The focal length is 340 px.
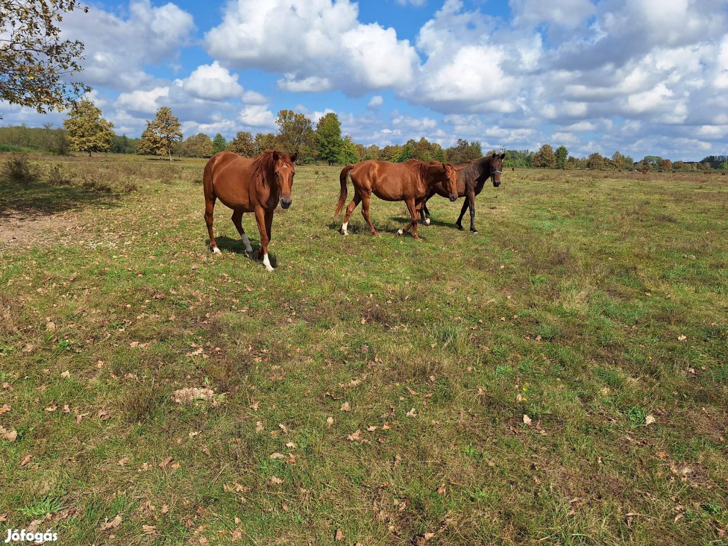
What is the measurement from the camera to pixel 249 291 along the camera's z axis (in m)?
7.79

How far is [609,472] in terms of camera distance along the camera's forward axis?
3697 mm

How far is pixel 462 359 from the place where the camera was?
5633 mm

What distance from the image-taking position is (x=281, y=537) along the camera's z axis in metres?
3.00

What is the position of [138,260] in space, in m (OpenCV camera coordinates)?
(-6.01, -0.33, 8.98)

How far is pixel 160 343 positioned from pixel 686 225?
21335 mm

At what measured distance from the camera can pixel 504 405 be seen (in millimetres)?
4676

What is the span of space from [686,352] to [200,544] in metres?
7.79

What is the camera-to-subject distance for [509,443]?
407 cm

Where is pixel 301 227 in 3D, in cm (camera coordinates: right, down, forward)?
(-254, -184, 1370)

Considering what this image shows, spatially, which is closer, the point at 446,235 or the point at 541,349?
the point at 541,349

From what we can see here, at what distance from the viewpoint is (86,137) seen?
69688mm

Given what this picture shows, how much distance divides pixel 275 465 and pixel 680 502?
4.17m

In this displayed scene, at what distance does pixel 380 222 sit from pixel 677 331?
35.8 ft

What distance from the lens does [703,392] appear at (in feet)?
16.3

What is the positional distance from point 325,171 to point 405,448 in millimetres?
45650

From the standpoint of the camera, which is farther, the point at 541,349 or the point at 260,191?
the point at 260,191

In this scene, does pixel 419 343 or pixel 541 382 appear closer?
pixel 541 382

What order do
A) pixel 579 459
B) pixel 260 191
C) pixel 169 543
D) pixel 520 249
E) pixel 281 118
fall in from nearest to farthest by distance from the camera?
1. pixel 169 543
2. pixel 579 459
3. pixel 260 191
4. pixel 520 249
5. pixel 281 118

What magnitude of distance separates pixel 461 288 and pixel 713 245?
429 inches

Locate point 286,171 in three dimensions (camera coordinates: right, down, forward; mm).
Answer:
(-1770, -2313, 7688)

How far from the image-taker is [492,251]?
462 inches

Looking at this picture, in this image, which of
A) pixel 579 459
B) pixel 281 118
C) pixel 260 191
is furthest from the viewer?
pixel 281 118
